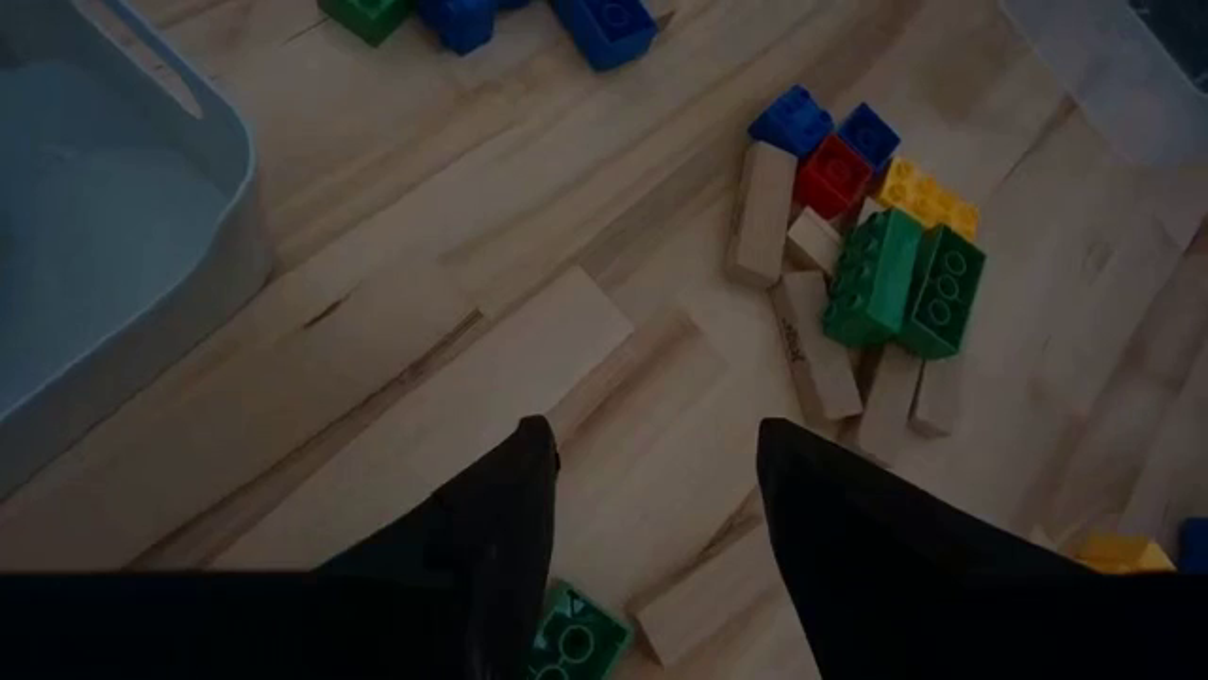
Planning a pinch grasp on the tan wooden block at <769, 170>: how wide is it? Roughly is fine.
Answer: 28 mm.
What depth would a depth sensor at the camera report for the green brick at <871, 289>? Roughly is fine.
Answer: 281 mm.
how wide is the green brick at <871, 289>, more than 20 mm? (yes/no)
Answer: Yes.
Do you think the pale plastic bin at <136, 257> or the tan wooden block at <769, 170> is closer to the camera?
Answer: The pale plastic bin.
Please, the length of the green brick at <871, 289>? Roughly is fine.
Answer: 69 mm.
